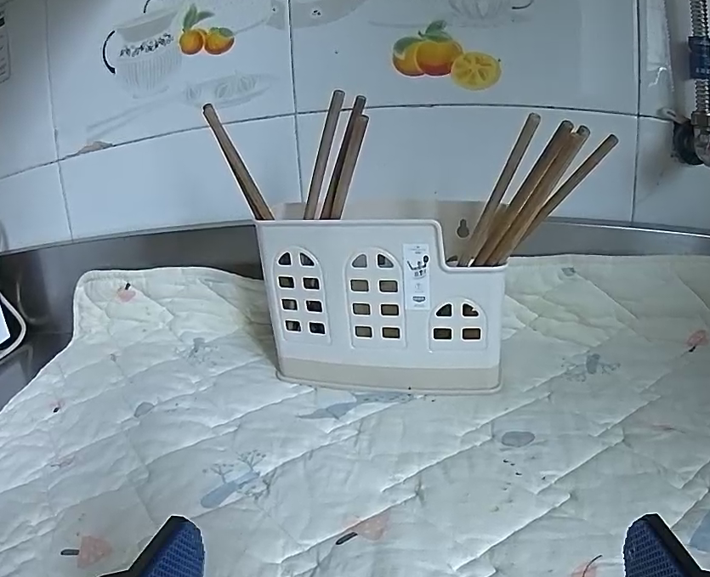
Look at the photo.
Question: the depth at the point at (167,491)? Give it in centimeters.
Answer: 32.0

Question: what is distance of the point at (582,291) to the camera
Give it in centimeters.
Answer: 46.1

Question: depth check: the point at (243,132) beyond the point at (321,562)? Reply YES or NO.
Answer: YES

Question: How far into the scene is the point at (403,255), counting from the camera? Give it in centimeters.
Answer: 37.9

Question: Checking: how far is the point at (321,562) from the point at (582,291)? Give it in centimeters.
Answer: 34.5

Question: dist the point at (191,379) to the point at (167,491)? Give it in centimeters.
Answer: 15.7

